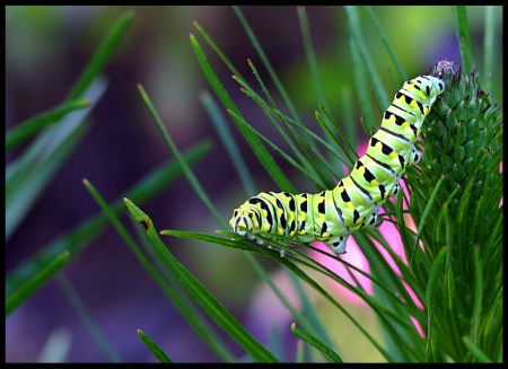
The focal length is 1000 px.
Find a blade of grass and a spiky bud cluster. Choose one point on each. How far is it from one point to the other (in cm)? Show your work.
Blade of grass: pixel (292, 269), depth ≈ 14.1 cm
Spiky bud cluster: pixel (462, 133), depth ≈ 14.1 cm
Difference across the image ≈ 3.1 cm
Depth difference = 14.1 - 14.1 = 0.0 cm
Distance = sqrt(difference across the image^2 + depth difference^2) = sqrt(3.1^2 + 0.0^2) = 3.1 cm
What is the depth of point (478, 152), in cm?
14.0
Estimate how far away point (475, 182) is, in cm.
14.6
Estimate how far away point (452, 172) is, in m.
0.14
